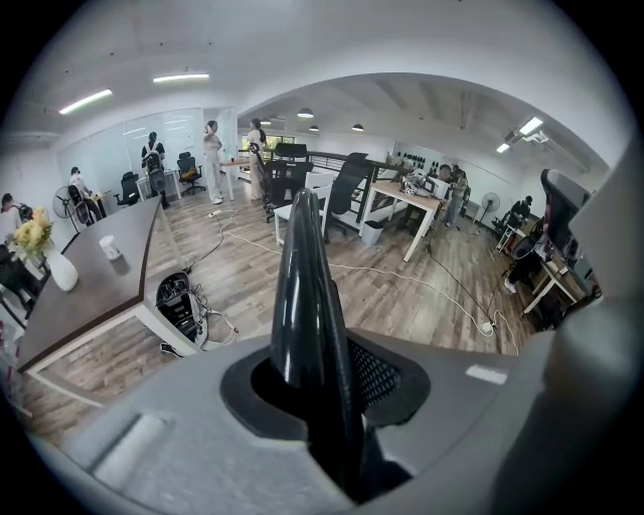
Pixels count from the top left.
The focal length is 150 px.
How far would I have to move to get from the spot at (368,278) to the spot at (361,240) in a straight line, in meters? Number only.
0.73

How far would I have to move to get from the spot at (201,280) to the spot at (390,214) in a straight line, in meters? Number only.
3.14

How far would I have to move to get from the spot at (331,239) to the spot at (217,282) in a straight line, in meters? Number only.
1.41

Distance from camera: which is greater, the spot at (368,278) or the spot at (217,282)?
spot at (368,278)

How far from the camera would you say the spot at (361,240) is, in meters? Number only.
2.08

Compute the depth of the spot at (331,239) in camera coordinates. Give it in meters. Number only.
2.00

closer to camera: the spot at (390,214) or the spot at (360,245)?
spot at (360,245)

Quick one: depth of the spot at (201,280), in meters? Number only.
1.22

